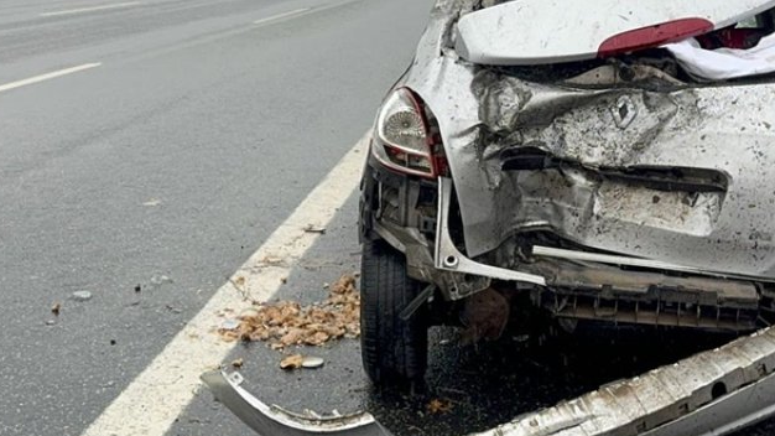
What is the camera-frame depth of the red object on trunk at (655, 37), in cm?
392.8
